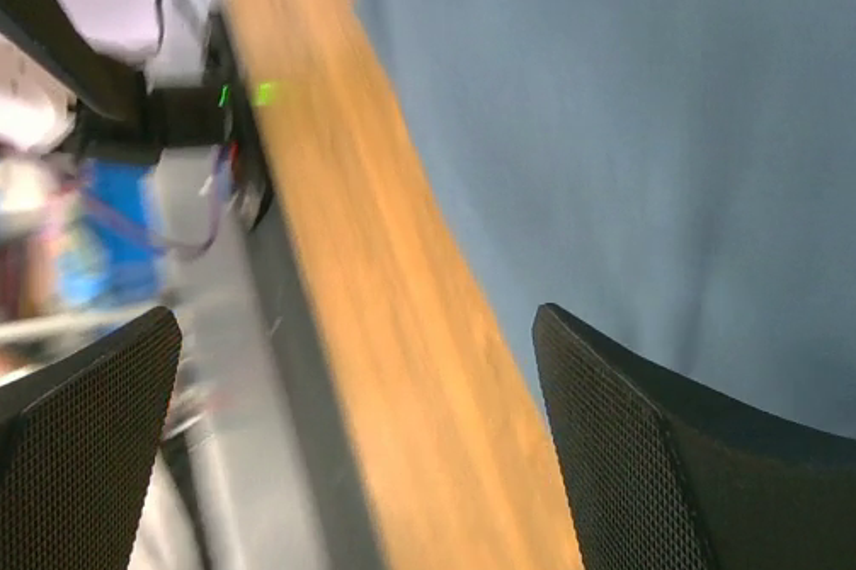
Do I correct left or right to get aligned with the blue cloth at pixel (x=644, y=28)?
My answer: right.
how much further forward from the jaw tips to the blue cloth at pixel (x=644, y=28)
[meters] A rough figure will do.
Still 0.08 m.
